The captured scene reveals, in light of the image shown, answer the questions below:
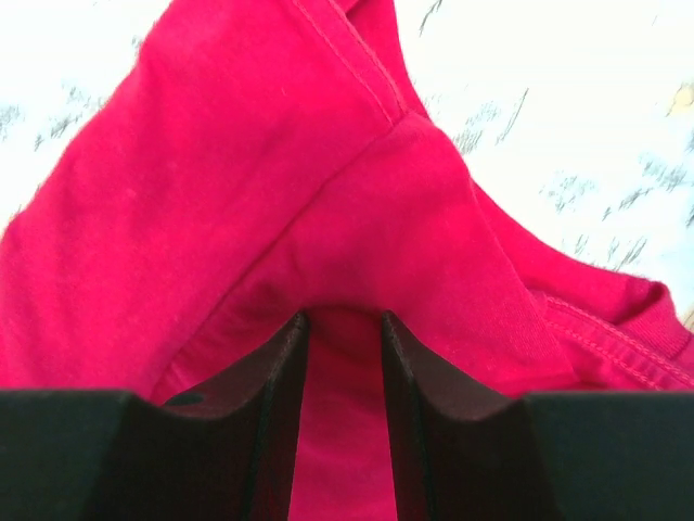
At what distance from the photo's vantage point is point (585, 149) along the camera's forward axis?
0.483 feet

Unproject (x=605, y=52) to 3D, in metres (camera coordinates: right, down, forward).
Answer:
(0.087, -0.072, 0.142)

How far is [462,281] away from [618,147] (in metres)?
0.074

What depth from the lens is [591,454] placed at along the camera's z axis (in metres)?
0.031

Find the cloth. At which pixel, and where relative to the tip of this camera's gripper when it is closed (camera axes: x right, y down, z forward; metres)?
[272,163], offset (-0.023, -0.053, -0.009)

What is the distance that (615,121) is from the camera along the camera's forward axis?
5.74 inches

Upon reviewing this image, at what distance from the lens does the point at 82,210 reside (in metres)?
0.140

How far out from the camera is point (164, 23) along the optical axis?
0.438 feet

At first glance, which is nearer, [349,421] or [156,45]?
[156,45]

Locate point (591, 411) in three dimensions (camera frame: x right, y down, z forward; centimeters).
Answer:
(1.9, 1.1, 3.3)

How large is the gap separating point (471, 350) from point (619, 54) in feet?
0.366

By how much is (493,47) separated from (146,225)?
0.131m

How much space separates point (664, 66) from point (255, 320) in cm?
16.5

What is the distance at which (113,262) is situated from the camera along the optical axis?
0.143 m

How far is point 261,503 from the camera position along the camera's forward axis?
75mm

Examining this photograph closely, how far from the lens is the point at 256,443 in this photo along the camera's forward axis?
0.219 ft
